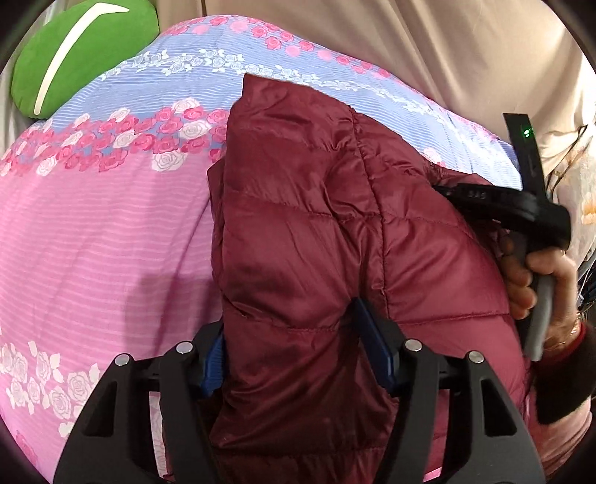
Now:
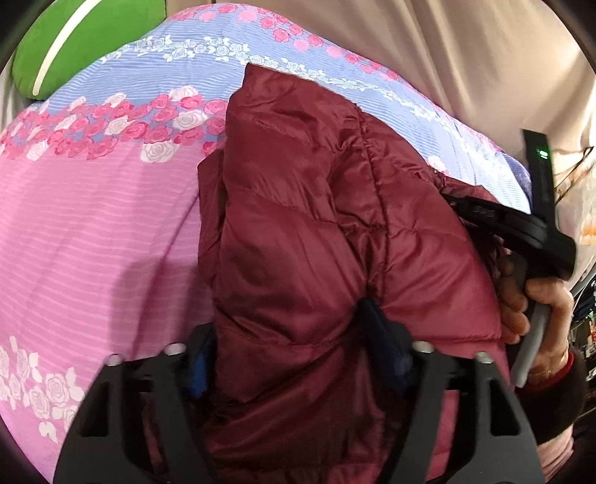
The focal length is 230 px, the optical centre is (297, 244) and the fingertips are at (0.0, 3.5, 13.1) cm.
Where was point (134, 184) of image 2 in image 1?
[148, 190]
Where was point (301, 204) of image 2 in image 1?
[293, 199]
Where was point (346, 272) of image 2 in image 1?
[338, 259]
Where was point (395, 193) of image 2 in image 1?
[388, 186]
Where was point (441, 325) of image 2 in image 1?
[442, 303]
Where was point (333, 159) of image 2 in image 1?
[328, 158]
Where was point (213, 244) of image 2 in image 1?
[220, 241]
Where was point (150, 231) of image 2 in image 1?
[167, 232]
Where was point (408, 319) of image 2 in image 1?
[410, 299]
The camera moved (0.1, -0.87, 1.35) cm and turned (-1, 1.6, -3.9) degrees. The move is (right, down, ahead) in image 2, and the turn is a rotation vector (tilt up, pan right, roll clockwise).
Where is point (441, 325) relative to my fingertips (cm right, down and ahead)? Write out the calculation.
In image 1: (442, 303)
Lens distortion: too large to triangulate
Depth: about 11.8 cm
Right of the camera: about 9.1 cm
Down from the camera: about 5.1 cm
Offset = (right, down, depth) - fingertips = (9.1, 5.1, 11.8) - (0.0, 3.5, 13.1) = (9.1, 1.6, -1.3) cm
Would the fingertips close on that exact spot? no
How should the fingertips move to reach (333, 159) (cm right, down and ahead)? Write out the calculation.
In image 1: (328, 158)
Lens distortion: small
Without the rotation = (328, 158) rotated by (1, -1.6, 3.9) degrees = (328, 156)
Shift in x = 328 - 333 = -5 px, too small to triangulate
Depth: about 14.9 cm
Right of the camera: about 2.4 cm
Down from the camera: about -5.8 cm
Offset = (right, down, depth) - fingertips = (2.4, -5.8, 14.9) - (0.0, 3.5, 13.1) = (2.4, -9.3, 1.8) cm
Would the fingertips close on that exact spot? no
